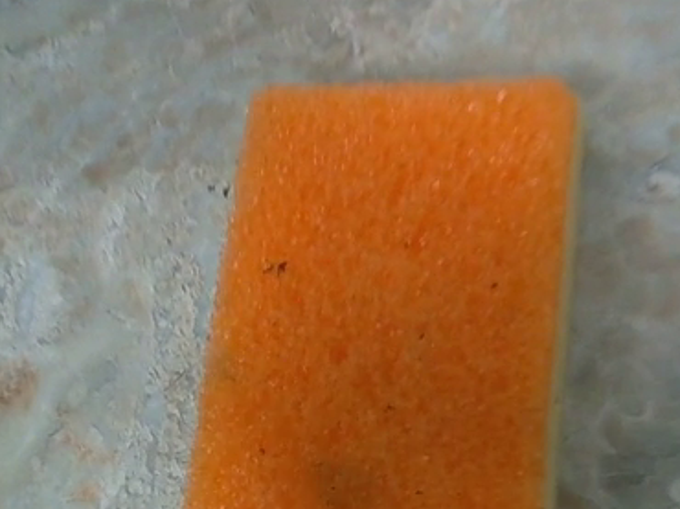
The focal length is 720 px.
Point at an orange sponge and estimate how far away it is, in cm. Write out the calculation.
Location: (385, 395)
Endpoints: (207, 362), (550, 412)
Apparent span = sqrt((550 - 207)^2 + (412 - 362)^2) = 347 px
True span ≈ 6.5 cm
Distance from the camera = focal length * true span / apparent span = 720 * 6.5 / 347 = 13.5 cm
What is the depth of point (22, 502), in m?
0.17
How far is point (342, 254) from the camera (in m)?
0.14
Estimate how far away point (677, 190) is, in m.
0.14
